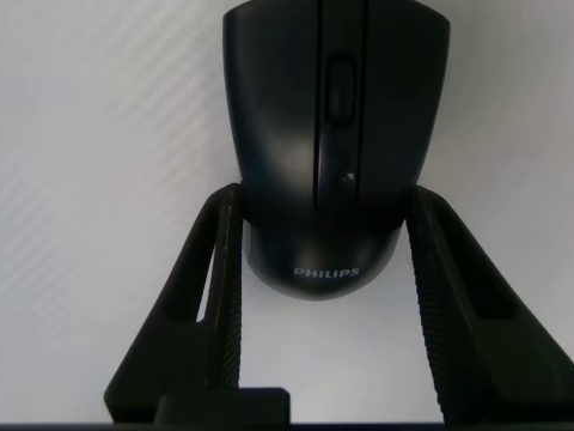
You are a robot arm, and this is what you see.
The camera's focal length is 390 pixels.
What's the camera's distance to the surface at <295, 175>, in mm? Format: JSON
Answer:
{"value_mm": 106}
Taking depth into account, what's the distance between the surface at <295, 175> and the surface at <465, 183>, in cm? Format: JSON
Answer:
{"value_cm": 7.6}
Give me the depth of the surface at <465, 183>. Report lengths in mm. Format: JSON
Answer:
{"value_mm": 144}
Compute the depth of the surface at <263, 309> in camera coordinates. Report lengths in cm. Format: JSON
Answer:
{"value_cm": 17.6}
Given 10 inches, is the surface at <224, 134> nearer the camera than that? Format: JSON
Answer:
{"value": true}
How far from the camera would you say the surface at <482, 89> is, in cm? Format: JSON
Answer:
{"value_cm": 12.6}
